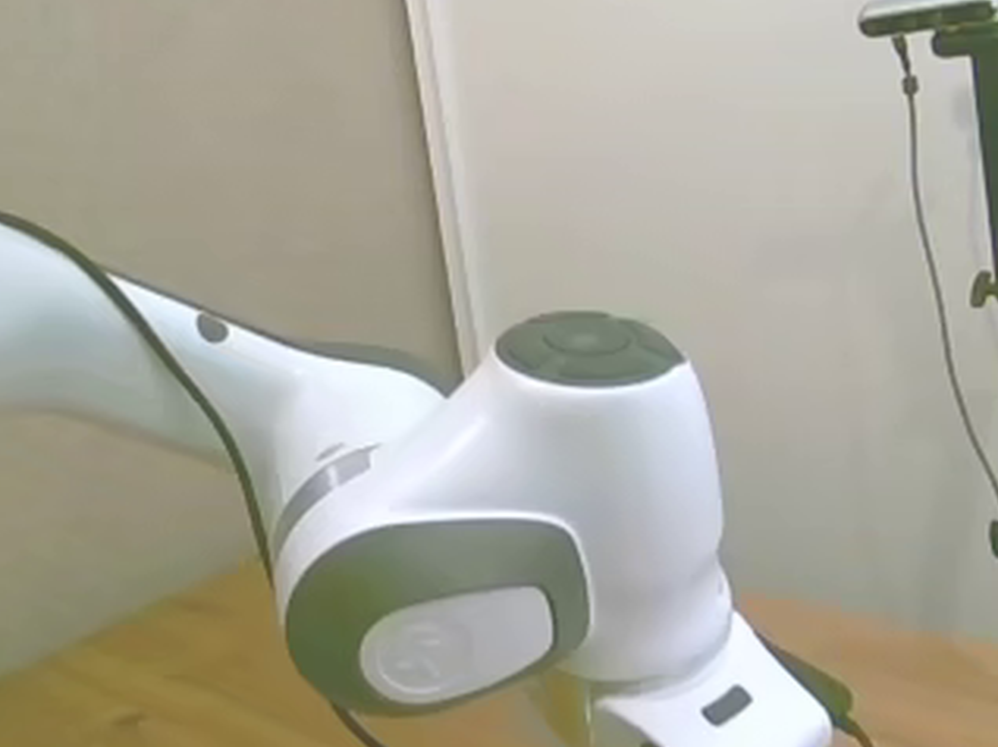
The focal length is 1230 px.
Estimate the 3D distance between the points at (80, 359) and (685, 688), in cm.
26.9
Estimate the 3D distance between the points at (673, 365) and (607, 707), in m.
0.142
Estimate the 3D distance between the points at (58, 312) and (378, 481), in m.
0.132
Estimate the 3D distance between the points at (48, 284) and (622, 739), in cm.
27.8
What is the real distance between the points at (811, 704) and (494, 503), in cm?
15.8
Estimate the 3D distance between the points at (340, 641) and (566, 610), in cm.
8.1
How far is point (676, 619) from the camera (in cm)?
48.0
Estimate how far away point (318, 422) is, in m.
0.506
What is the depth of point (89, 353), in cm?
47.5
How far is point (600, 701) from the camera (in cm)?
49.1
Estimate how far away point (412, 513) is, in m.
0.435
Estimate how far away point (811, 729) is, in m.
0.480
